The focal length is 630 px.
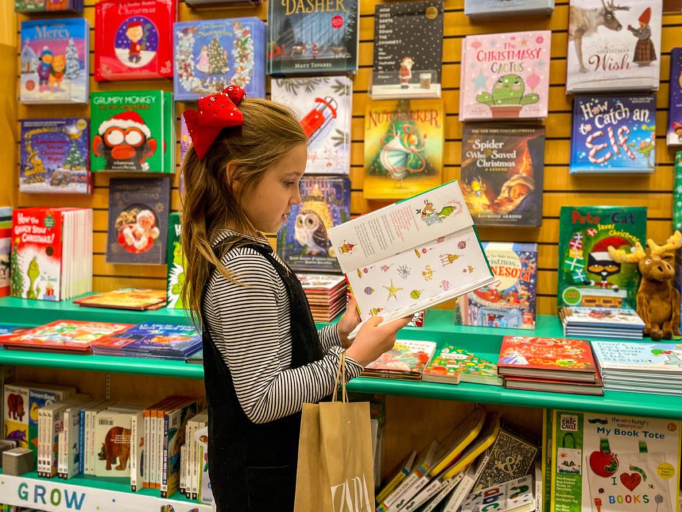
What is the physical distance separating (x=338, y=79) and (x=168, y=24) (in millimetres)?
834

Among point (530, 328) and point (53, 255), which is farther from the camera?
point (53, 255)

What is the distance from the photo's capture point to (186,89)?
8.89ft

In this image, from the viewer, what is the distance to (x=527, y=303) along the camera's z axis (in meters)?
2.30

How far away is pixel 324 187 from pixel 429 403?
98cm

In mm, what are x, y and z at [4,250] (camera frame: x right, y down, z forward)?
(-1552, -26, 2887)

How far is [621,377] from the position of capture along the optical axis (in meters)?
1.82

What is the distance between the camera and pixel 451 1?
8.19 feet

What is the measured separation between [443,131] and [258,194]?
1256 mm

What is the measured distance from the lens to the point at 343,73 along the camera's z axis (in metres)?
2.60

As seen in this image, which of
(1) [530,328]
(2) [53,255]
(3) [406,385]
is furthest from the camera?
(2) [53,255]

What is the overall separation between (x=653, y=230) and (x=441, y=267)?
116 cm

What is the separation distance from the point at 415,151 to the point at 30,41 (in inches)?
74.3

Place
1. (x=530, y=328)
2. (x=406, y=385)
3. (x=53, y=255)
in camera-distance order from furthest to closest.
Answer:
1. (x=53, y=255)
2. (x=530, y=328)
3. (x=406, y=385)

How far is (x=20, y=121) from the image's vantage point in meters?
2.99

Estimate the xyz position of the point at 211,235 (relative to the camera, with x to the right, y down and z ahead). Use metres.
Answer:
(-0.30, -0.05, 1.45)

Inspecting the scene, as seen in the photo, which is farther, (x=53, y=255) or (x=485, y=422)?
(x=53, y=255)

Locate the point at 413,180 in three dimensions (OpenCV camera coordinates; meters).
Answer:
(0.29, -0.30, 2.51)

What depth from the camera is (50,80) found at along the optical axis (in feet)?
9.47

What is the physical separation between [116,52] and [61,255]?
3.09 feet

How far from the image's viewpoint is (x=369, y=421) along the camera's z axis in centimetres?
138

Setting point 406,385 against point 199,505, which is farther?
point 199,505

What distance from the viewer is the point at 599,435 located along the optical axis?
1976 mm
